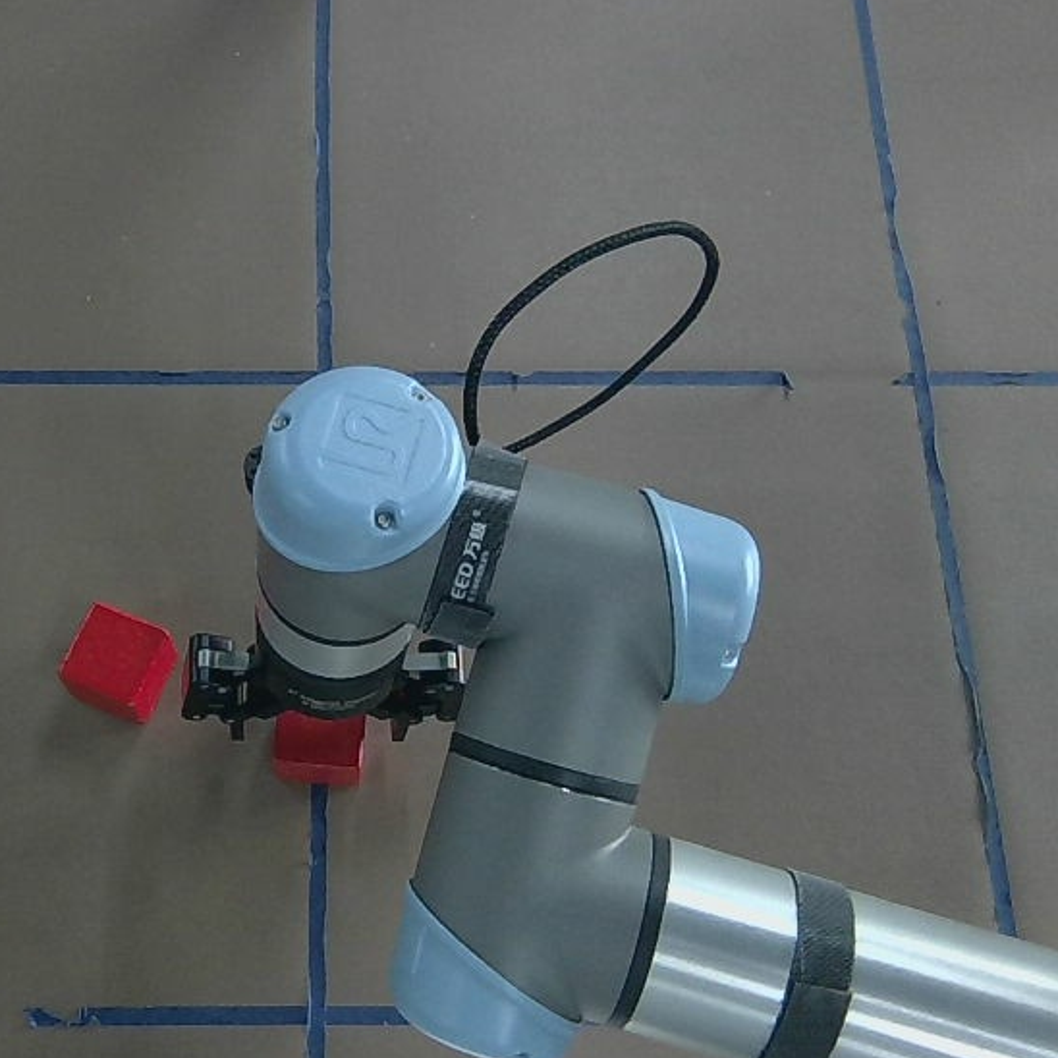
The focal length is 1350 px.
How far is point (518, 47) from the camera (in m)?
0.993
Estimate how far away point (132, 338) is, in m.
0.905
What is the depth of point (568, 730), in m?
0.497
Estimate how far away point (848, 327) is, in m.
0.918
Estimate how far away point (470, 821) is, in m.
0.504
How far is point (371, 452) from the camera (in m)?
0.488
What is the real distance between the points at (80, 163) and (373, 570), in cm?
56.6
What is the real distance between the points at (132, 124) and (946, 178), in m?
0.582
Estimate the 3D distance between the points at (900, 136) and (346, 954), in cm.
69.1
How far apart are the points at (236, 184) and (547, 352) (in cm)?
25.0
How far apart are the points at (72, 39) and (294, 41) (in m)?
0.163
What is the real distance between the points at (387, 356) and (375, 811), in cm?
30.2
